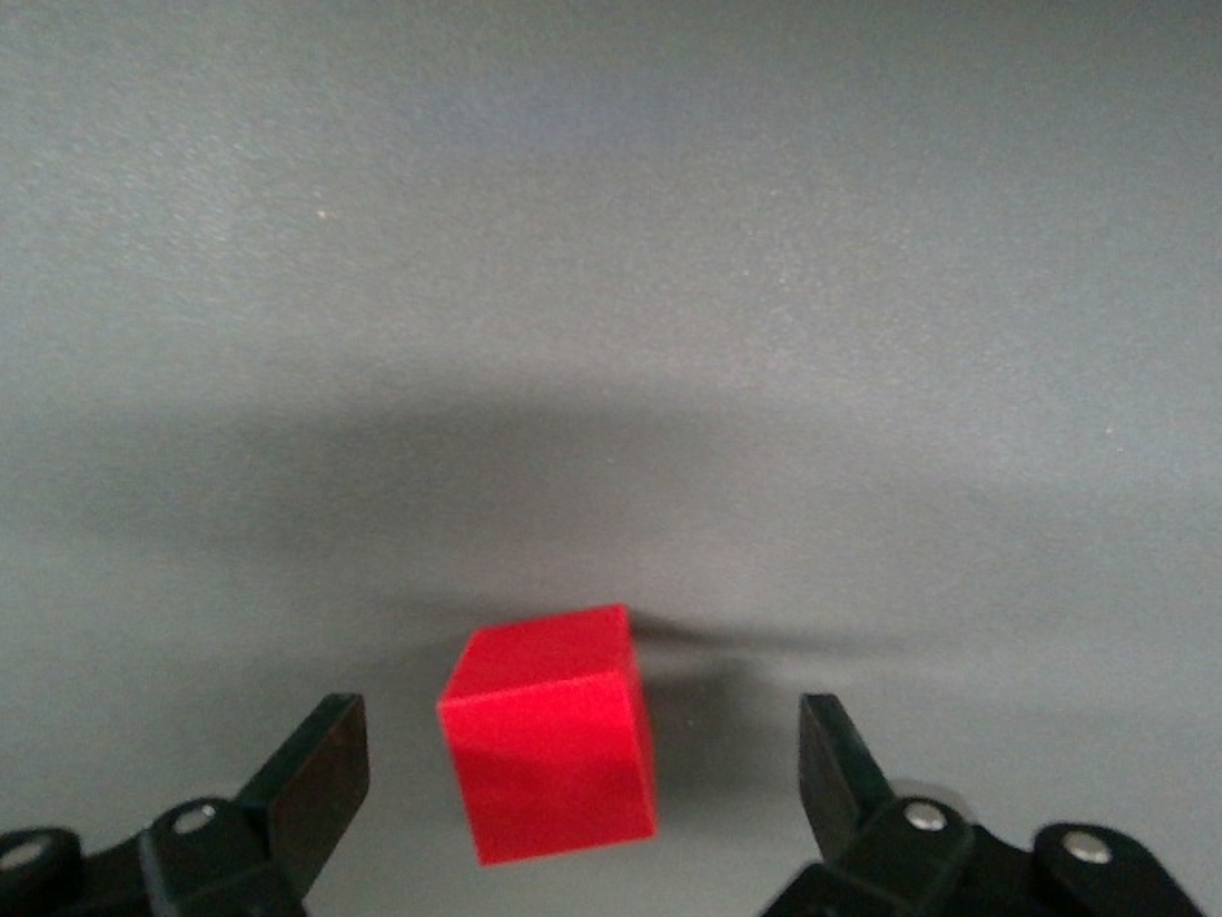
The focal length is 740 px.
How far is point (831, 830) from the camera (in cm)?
12.5
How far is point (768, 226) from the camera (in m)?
0.157
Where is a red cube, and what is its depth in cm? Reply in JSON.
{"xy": [541, 707], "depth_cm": 13.1}
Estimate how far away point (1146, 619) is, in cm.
17.0
